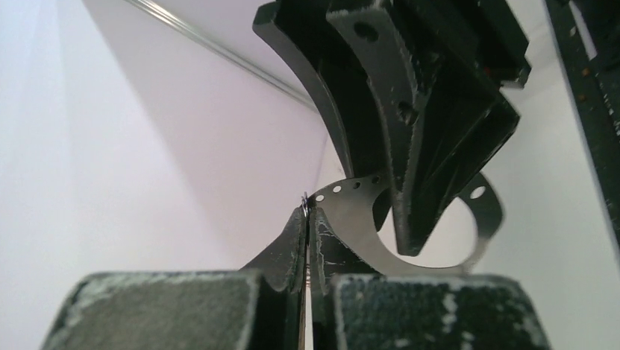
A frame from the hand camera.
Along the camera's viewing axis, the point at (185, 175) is 83.6 centimeters out.
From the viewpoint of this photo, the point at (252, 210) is 90.5 centimeters away.
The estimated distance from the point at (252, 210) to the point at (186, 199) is 17.9 centimeters.
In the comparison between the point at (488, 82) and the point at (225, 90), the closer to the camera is the point at (488, 82).
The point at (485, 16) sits 10.5 centimeters from the camera.
